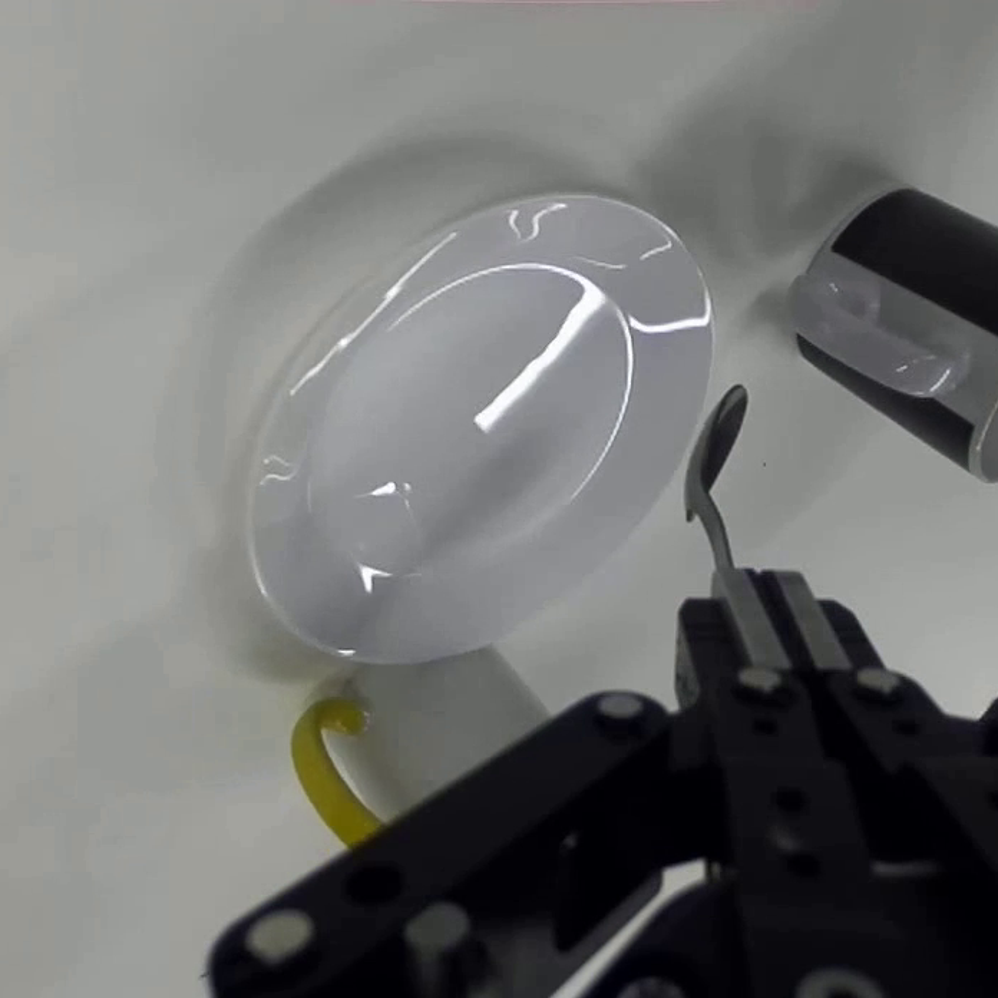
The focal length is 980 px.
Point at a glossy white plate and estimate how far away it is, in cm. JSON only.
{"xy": [469, 429], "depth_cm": 34.6}
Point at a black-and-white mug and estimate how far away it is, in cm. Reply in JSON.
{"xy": [962, 278], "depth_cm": 37.4}
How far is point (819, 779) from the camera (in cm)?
9.8
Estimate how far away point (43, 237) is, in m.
0.231
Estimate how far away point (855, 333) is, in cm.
39.1
